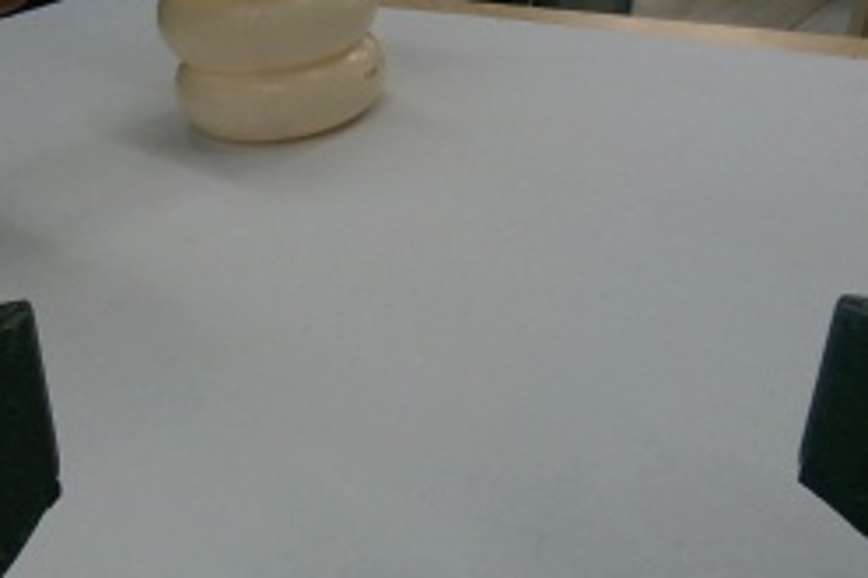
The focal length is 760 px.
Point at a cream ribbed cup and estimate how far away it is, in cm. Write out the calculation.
Pixel: (278, 29)
Edge pixels: (162, 31), (372, 31)
Size in the image = 372 - 162 = 210 px
Real size ≈ 9.4 cm
Distance from the camera = focal length * real size / size in the image = 760 * 9.4 / 210 = 34.0 cm
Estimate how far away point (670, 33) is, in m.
0.47
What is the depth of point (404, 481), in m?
0.18
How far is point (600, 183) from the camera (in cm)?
28.9
